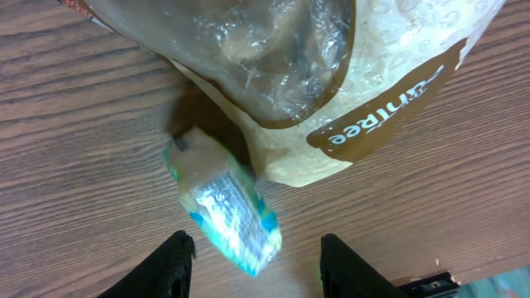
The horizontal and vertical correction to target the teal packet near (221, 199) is 18 millimeters to the left and 0 millimeters up.
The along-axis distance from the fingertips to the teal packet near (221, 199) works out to 27 millimeters.
